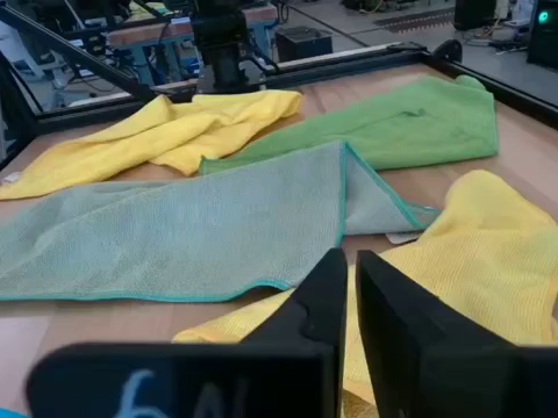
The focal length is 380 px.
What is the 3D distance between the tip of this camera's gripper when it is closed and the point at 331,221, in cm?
22.2

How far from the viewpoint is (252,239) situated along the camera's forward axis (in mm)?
330

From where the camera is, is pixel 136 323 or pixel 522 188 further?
pixel 522 188

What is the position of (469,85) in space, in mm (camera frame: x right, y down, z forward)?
(279, -182, 530)

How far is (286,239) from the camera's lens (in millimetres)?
322

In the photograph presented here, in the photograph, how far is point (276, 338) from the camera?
2.38 inches

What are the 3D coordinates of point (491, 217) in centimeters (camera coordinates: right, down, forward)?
(17.7, 0.7, 29.9)

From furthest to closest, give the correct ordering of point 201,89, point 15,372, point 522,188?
point 201,89 → point 522,188 → point 15,372

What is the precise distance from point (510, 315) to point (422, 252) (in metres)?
0.07

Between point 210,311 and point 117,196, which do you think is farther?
point 117,196

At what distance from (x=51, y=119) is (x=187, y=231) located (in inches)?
19.66

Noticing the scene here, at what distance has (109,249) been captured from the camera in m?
0.36

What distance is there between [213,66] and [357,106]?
0.28 m

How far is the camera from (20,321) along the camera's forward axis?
0.30 metres

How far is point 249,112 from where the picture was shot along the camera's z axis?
0.58 meters

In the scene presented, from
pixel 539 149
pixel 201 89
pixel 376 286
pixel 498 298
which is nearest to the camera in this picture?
pixel 376 286

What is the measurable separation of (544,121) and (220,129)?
1.392ft

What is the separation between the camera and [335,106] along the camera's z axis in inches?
22.79

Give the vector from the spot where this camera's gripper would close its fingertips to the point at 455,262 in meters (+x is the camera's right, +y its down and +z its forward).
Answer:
(0.106, 0.020, 0.153)

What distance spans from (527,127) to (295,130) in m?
0.28

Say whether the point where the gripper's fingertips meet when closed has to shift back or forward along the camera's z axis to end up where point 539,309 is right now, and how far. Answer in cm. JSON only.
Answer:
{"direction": "forward", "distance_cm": 11.1}

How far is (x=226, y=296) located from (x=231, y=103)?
0.41 metres

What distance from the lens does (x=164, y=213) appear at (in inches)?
14.03

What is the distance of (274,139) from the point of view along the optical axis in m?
0.49

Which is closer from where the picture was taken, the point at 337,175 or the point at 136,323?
the point at 136,323

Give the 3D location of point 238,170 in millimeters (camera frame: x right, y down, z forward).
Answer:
(-37, -37, 364)

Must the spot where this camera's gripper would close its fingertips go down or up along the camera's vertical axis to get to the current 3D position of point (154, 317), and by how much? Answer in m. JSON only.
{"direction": "down", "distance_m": 0.058}
